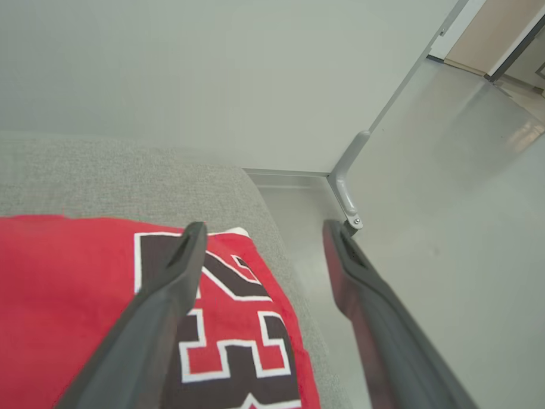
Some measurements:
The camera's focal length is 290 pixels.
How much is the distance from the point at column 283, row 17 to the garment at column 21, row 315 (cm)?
58.8 cm or so.
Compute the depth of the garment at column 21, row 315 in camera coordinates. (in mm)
Around 111 mm.
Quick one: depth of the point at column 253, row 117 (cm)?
Around 68.2 cm.
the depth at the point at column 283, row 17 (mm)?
Estimated at 535 mm.
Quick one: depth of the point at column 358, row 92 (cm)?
Approximately 72.6 cm.
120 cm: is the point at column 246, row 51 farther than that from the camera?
No
